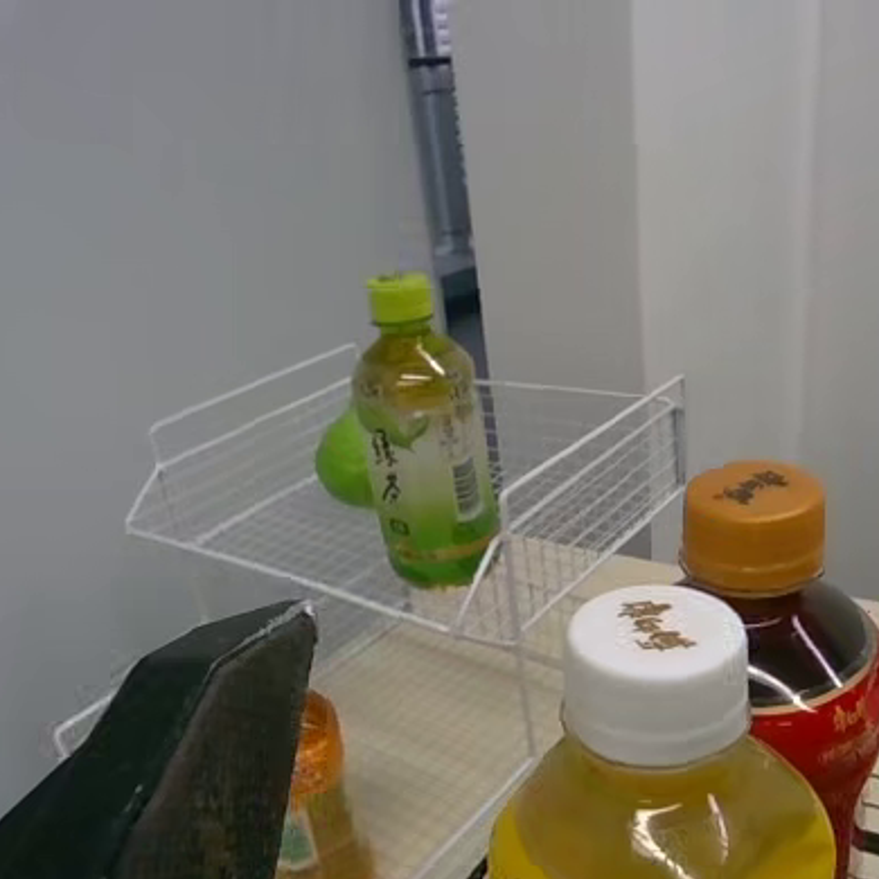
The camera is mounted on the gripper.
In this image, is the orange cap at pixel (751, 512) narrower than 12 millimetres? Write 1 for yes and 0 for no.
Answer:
0
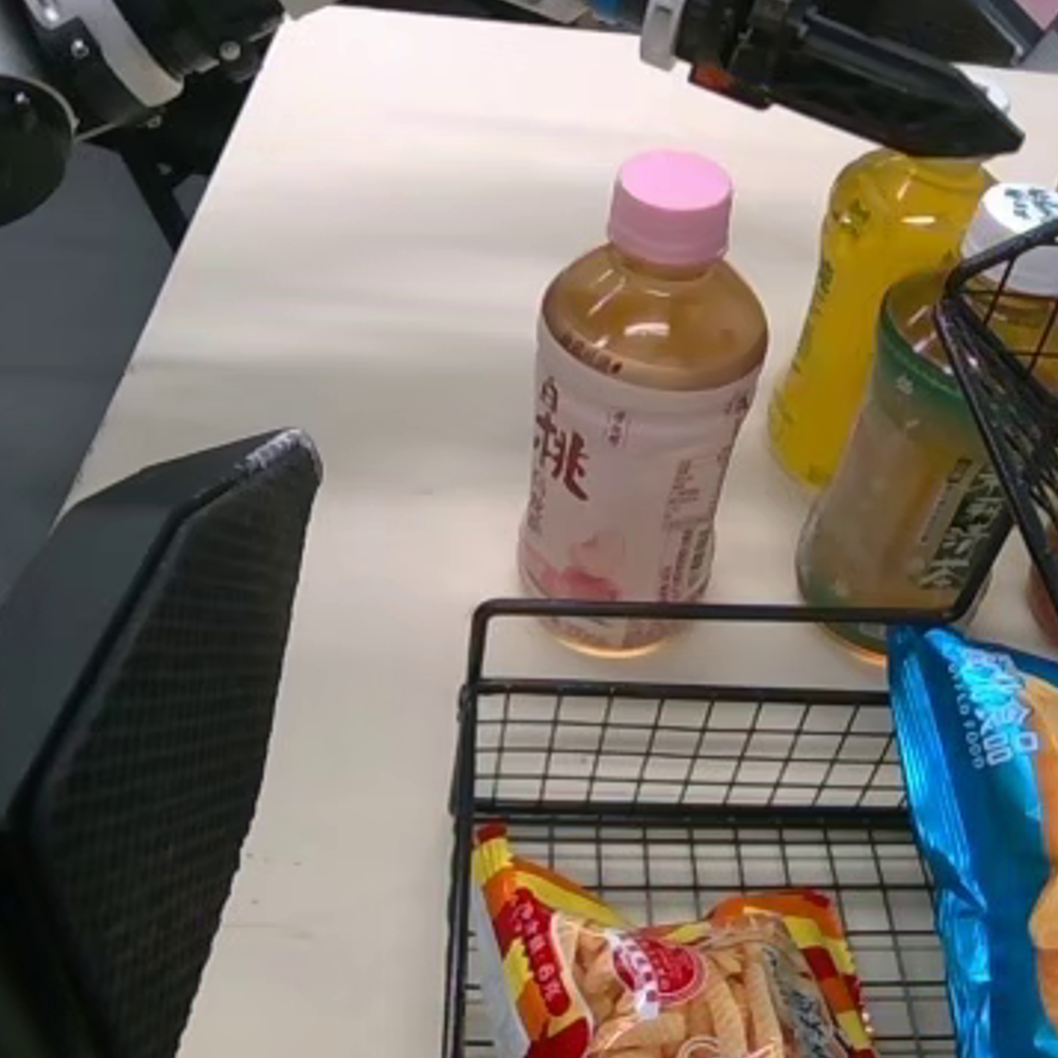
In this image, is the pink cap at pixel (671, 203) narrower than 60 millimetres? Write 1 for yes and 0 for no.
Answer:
1
